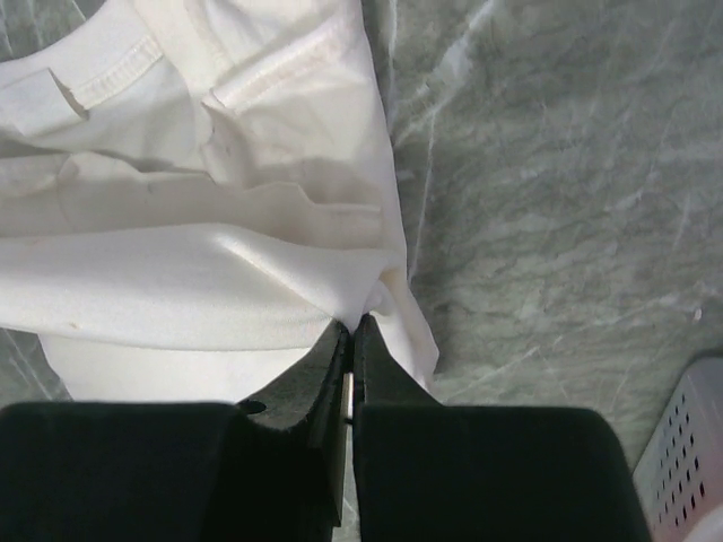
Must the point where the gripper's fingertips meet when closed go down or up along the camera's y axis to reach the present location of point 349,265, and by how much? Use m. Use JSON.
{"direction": "up", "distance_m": 0.019}

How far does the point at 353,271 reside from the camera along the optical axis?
14.1cm

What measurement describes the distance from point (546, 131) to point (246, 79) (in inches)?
5.21

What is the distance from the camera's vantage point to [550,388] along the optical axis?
0.28 meters

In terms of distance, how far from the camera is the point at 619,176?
0.20 metres

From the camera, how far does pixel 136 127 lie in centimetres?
21.9

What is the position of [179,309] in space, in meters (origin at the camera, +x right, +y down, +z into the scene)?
(-0.067, 0.014, 0.155)

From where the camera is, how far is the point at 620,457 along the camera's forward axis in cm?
3.2

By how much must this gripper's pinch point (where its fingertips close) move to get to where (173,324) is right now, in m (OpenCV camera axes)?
(-0.065, 0.001, 0.008)

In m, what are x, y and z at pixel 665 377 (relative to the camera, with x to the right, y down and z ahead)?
(0.178, 0.066, 0.265)

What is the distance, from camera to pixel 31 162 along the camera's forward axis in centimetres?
23.3

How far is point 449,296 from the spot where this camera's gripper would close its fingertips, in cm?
11.7

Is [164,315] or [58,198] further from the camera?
[58,198]

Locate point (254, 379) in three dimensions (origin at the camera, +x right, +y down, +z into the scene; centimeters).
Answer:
(-6.7, 6.4, 25.6)

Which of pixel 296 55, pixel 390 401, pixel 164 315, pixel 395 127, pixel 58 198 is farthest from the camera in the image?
pixel 58 198

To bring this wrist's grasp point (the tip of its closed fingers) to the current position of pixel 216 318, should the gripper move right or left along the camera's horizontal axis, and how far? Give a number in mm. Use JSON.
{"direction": "left", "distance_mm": 48}

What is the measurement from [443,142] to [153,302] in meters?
0.14

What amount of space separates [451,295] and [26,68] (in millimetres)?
243

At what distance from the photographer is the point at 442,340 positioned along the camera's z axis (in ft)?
0.90

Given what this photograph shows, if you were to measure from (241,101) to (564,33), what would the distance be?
13.7 centimetres

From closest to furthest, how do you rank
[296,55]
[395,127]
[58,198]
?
[296,55] < [395,127] < [58,198]

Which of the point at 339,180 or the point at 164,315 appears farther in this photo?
the point at 339,180

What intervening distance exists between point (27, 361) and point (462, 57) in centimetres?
39.3

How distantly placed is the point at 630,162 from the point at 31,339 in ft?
1.36

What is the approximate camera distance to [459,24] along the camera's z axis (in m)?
0.18

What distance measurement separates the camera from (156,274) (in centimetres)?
16.2

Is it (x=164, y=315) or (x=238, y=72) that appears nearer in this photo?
(x=164, y=315)
